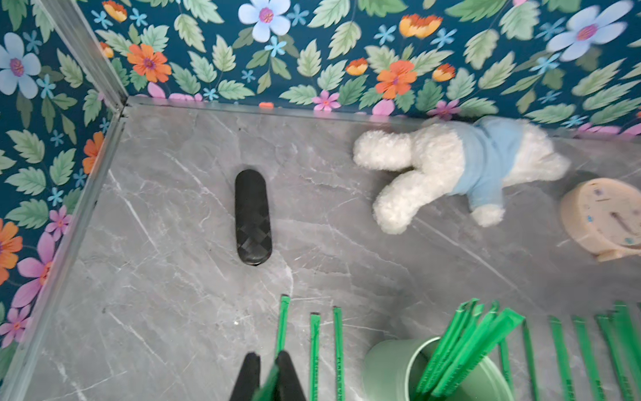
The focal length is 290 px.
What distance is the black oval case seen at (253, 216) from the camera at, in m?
0.474 m.
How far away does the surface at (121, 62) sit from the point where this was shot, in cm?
52.4 cm.
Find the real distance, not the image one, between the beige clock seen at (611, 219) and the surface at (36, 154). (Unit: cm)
96.1 cm.
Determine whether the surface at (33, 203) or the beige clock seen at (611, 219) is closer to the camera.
The surface at (33, 203).
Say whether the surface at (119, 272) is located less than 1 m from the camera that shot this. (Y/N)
Y.
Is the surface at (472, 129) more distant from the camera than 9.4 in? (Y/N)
Y.
